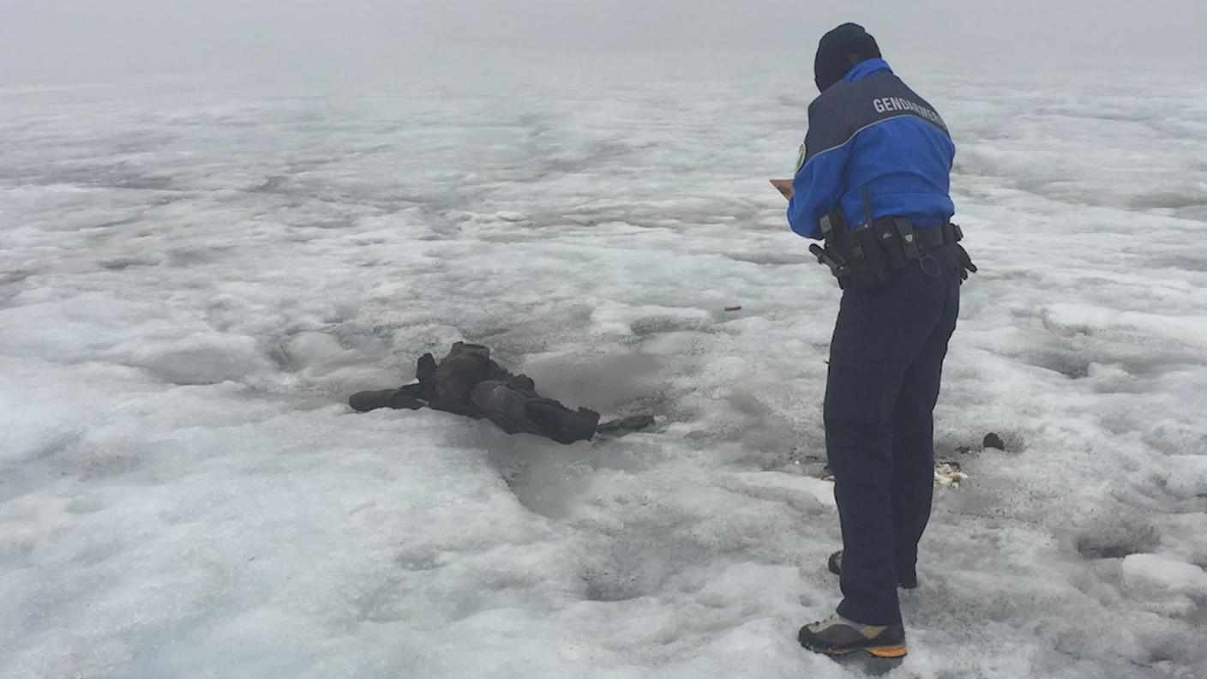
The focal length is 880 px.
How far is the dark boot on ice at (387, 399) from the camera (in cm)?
446.5
